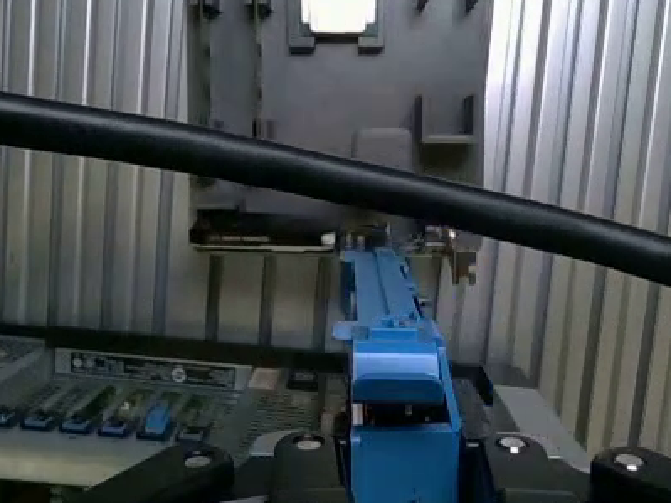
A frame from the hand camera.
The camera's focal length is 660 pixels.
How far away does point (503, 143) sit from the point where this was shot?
46.5 centimeters
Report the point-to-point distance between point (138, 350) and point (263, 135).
17.8 centimeters
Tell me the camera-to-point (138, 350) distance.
47.6 centimeters
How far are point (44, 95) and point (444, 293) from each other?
31.9 centimeters
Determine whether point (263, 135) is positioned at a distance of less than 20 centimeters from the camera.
no
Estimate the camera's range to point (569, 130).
46.1 centimeters
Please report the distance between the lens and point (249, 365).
47.5 centimeters
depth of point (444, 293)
48.0 centimeters
